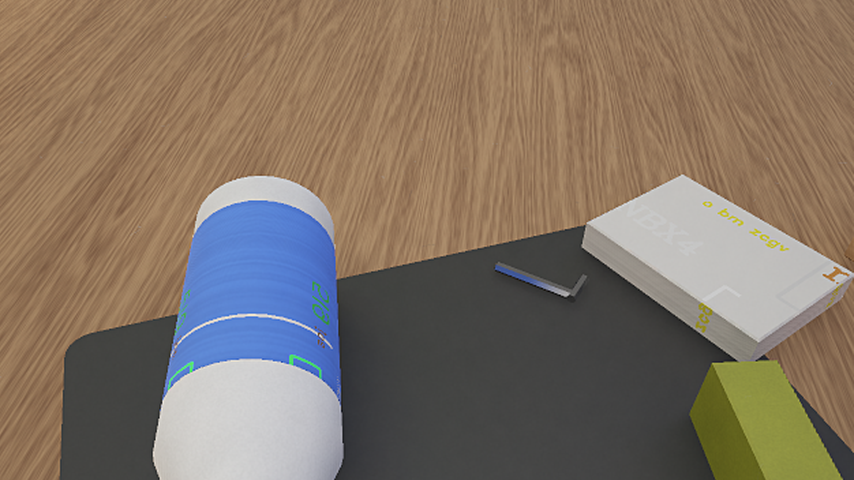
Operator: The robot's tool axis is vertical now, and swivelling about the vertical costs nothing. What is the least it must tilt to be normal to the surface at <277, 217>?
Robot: about 19°
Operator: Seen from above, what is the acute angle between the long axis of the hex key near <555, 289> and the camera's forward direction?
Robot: about 59°
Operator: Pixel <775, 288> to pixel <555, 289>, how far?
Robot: about 8 centimeters
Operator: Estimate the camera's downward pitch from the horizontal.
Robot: about 39°
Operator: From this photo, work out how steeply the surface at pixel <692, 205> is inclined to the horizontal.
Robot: about 0°
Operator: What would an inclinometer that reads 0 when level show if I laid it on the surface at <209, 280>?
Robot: about 27°
